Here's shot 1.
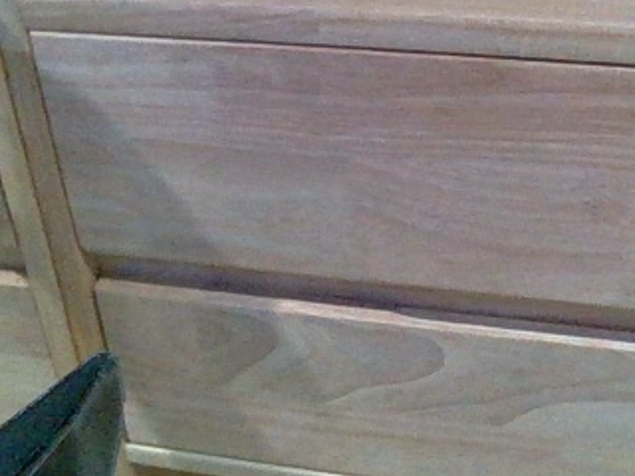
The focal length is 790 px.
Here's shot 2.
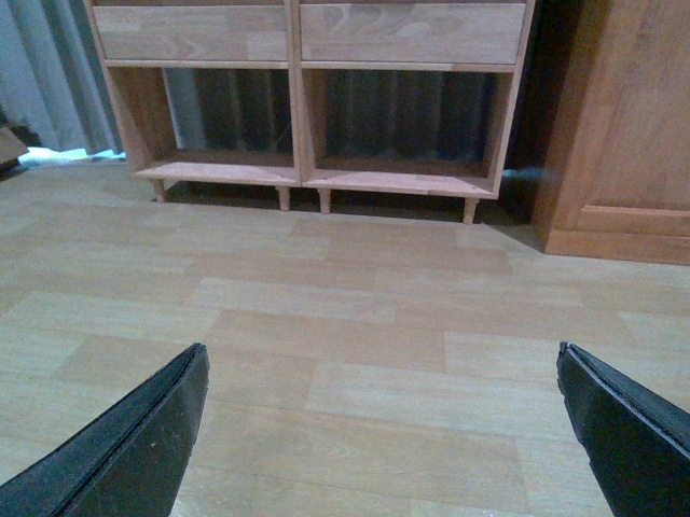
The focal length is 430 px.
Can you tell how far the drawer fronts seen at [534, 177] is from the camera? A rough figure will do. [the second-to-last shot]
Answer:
37 centimetres.
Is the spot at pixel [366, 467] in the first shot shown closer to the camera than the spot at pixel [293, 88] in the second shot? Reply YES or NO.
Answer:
YES.
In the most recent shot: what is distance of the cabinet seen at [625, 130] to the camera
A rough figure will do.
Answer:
99 centimetres.
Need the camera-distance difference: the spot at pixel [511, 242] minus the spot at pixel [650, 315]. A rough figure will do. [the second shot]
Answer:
27 centimetres.
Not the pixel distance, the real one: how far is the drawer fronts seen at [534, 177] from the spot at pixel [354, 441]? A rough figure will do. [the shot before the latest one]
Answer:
23 centimetres.
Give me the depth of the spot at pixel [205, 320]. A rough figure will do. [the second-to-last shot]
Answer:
48 centimetres.
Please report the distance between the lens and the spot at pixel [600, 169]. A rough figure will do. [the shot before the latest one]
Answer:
36 centimetres.
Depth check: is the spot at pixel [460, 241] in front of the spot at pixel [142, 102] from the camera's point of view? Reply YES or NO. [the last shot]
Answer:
YES.
